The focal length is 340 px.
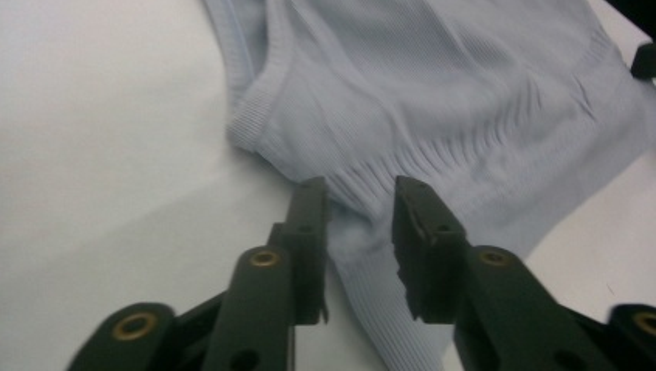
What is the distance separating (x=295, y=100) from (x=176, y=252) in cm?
7.8

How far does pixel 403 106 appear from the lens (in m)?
0.168

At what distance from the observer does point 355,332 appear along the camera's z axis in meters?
0.118

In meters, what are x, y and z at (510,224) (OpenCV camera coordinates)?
(0.096, 0.020, 0.177)

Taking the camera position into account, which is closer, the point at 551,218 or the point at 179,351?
the point at 179,351

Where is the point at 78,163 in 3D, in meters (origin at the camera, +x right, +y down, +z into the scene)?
(-0.097, -0.008, 0.130)

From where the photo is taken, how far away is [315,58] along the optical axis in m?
0.170

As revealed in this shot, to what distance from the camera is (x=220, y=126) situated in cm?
15.7

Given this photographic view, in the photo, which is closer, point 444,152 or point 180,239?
point 180,239

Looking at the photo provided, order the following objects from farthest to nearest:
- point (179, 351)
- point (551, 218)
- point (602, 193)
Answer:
point (602, 193) > point (551, 218) > point (179, 351)

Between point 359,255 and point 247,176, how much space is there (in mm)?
60

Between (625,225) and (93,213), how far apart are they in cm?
29.9

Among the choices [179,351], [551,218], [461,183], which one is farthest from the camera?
[551,218]

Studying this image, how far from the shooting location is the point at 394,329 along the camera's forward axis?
0.378ft

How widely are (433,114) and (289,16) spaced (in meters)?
0.092

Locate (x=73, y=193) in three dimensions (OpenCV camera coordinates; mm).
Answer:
(-95, 3, 124)

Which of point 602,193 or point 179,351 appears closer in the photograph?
point 179,351

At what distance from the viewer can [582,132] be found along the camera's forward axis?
224 mm

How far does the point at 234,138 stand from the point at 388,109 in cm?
7.4

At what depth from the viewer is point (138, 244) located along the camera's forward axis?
0.123 meters

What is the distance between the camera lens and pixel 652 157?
0.880 feet

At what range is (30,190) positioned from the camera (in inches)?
4.73

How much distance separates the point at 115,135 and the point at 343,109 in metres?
0.098
